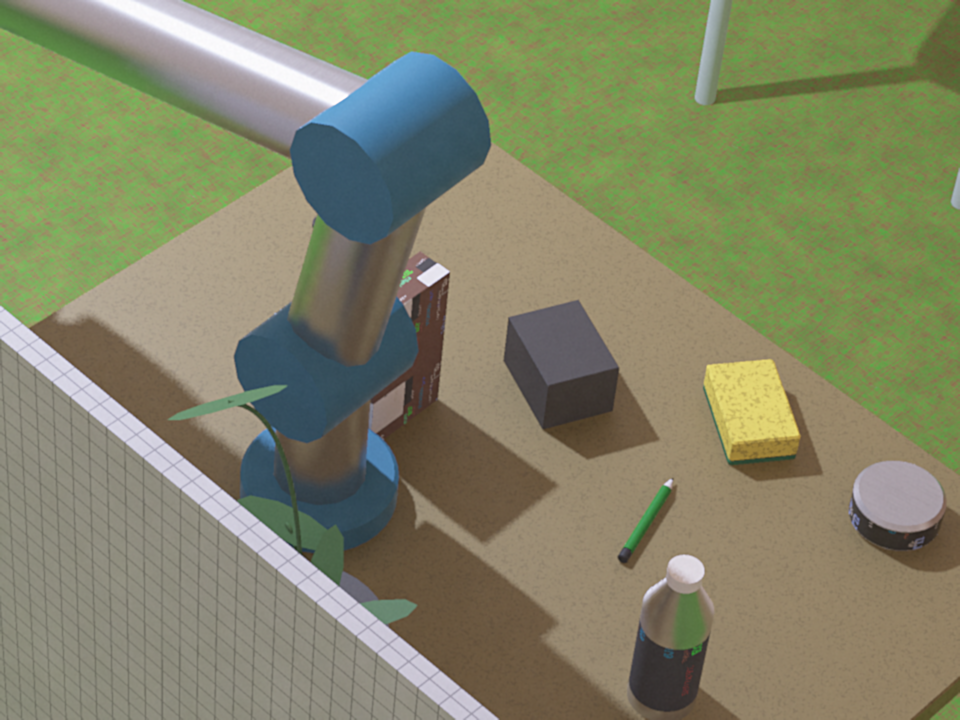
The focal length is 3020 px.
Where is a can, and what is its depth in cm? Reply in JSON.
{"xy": [897, 505], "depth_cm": 272.4}
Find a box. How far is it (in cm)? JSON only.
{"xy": [560, 364], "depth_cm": 277.8}
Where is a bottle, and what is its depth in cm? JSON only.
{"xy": [671, 643], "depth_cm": 250.3}
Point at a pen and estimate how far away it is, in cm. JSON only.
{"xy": [645, 522], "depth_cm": 272.1}
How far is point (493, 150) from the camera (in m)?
3.061
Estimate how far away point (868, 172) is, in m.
4.048
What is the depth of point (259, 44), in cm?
242.2
